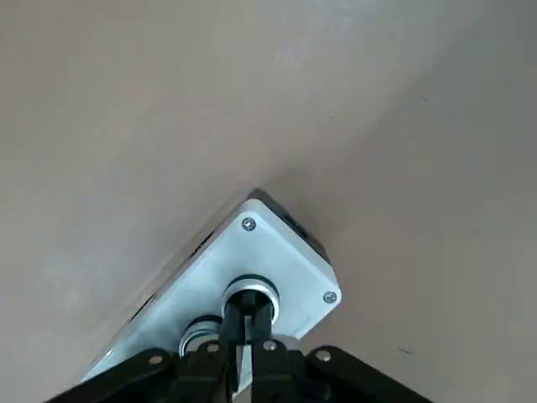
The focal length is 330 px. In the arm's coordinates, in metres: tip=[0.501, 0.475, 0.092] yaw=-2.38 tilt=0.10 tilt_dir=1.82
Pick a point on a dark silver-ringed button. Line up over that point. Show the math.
Dark silver-ringed button: at (262, 290)
Going straight down, the gripper lands at: (263, 256)
Offset right in the picture ≈ 0.005 m
Offset up in the picture ≈ 0.012 m (measured in the arm's xy plane; from this camera angle, the point appears below the landing spot)
Picture right, in the arm's axes = (cos(yaw), sin(yaw)) = (cos(-2.38), sin(-2.38)) = (-0.724, -0.690)
Picture up, in the arm's axes = (-sin(yaw), cos(yaw)) = (0.690, -0.724)
Move = offset right × picture right + offset up × picture up = 0.005 × (-0.724, -0.690) + 0.012 × (0.690, -0.724) = (0.005, -0.012) m
New position = tip + move = (0.501, 0.475) + (0.005, -0.012) = (0.506, 0.463) m
Length of the move = √(0.005² + (-0.012)²) = 0.013 m
Already lined up (within 0.02 m)? 0.013 < 0.02, so yes
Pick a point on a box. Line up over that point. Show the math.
Box: at (280, 252)
Going straight down, the gripper lands at: (263, 256)
Offset right in the picture ≈ 0.013 m
Offset up in the picture ≈ 0.029 m
Picture right, in the arm's axes = (cos(yaw), sin(yaw)) = (cos(-2.38), sin(-2.38)) = (-0.724, -0.690)
Picture up, in the arm's axes = (-sin(yaw), cos(yaw)) = (0.690, -0.724)
Move = offset right × picture right + offset up × picture up = 0.013 × (-0.724, -0.690) + 0.029 × (0.690, -0.724) = (0.011, -0.030) m
New position = tip + move = (0.501, 0.475) + (0.011, -0.030) = (0.512, 0.445) m
Length of the move = √(0.011² + (-0.030)²) = 0.032 m
Already lined up (within 0.02 m)? 0.032 ≥ 0.02, so no
